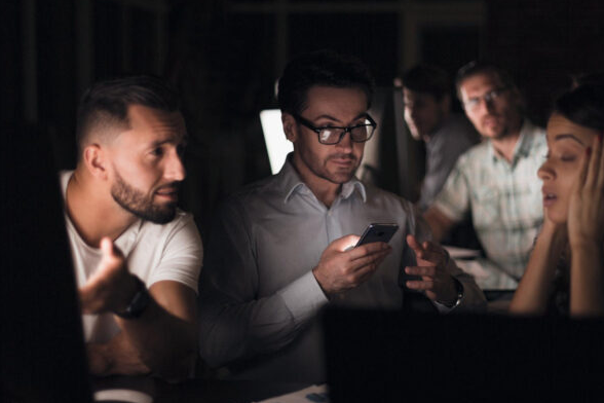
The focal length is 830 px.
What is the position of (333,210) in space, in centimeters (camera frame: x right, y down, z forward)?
(8, 2, 221)

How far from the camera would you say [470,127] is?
447 centimetres

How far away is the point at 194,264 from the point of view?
6.71 ft

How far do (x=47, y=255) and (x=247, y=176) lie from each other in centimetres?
622

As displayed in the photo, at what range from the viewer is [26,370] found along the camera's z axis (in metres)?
1.24

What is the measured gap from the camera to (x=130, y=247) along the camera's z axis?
1951 mm

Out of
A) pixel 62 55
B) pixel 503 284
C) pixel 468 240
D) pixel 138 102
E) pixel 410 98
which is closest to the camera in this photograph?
pixel 138 102

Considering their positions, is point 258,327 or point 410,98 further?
point 410,98

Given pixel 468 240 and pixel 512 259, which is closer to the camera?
pixel 512 259

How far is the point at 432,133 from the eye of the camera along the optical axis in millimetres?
4544

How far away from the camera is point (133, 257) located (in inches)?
76.5

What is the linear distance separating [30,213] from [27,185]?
0.04 m

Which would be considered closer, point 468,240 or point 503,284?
point 503,284

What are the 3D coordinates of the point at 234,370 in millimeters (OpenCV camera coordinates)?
(-176, 443, 2176)

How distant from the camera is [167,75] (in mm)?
3988

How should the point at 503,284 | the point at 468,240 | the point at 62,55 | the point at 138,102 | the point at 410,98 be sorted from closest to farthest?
the point at 138,102 < the point at 503,284 < the point at 468,240 < the point at 410,98 < the point at 62,55

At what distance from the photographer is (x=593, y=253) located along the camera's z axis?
2059mm

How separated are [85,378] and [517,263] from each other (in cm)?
243

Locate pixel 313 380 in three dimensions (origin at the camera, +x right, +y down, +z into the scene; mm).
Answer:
(31, 466, 2156)

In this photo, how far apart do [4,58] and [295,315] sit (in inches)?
129

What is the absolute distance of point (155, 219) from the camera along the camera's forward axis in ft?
6.47

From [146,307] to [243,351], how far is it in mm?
441

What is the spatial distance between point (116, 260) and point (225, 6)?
649 centimetres
